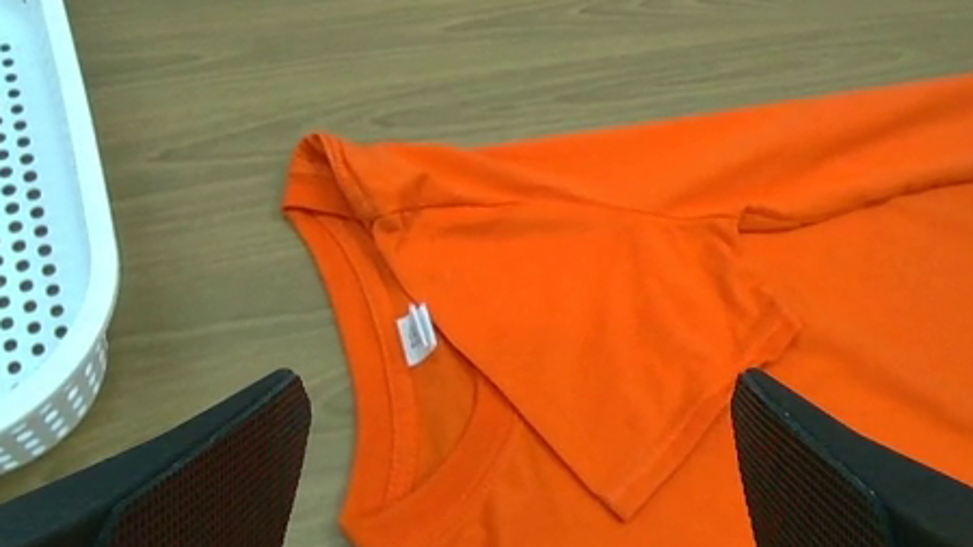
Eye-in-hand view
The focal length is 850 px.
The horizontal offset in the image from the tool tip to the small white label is 60mm left.
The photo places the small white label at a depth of 419mm.
